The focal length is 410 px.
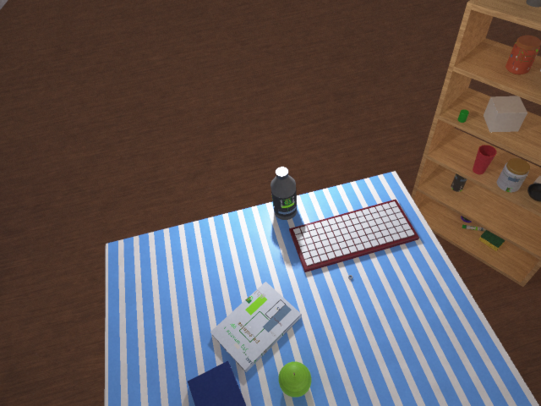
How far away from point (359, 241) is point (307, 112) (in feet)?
5.886

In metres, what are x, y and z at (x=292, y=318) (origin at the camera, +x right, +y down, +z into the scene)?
(0.048, 0.258, 0.921)

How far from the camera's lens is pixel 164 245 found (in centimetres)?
109.1

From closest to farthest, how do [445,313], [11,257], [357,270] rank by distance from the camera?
[445,313] < [357,270] < [11,257]

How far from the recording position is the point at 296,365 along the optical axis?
32.16 inches

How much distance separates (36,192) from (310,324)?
84.48 inches

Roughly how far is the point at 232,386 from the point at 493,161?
1.434 m

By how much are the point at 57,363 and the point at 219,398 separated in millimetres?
1313

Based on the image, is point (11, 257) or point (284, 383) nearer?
point (284, 383)

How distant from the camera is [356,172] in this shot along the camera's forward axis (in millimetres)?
2324

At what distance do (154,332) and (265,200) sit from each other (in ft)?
4.503

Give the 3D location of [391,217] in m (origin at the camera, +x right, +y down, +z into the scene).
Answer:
(0.314, 0.038, 1.064)

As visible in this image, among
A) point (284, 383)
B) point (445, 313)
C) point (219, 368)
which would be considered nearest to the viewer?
point (284, 383)

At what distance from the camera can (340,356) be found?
2.873 ft

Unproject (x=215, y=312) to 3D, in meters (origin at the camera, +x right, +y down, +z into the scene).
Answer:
(-0.127, 0.256, 0.962)

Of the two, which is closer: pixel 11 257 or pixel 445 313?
pixel 445 313

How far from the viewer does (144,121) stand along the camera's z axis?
9.080 feet

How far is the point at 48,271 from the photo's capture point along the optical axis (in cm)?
208.9

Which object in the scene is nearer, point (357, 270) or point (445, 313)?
point (445, 313)

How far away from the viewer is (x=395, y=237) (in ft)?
3.368

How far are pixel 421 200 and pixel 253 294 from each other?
1.425 metres

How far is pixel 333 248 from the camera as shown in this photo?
1.022 meters

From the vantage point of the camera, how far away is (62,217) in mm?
2304
